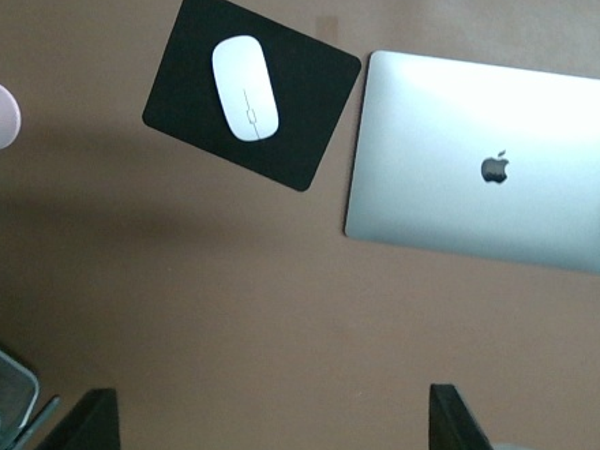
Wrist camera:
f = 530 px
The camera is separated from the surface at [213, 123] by 59 cm.
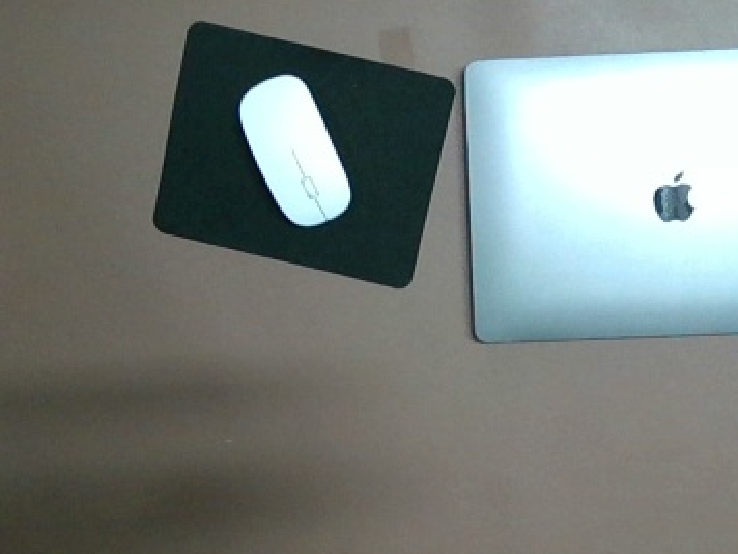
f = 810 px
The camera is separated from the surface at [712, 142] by 58 cm.
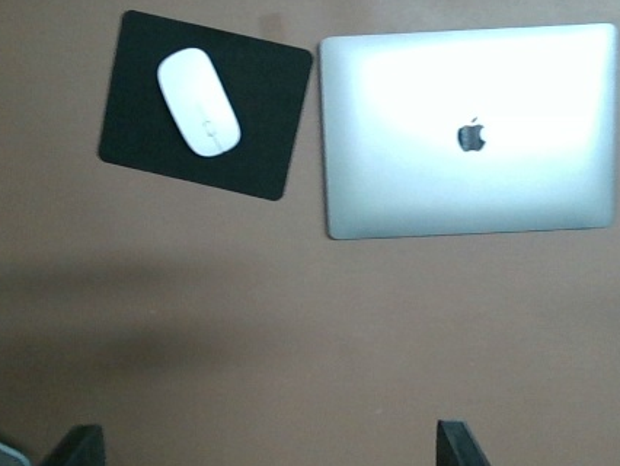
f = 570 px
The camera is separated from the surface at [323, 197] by 61 cm.
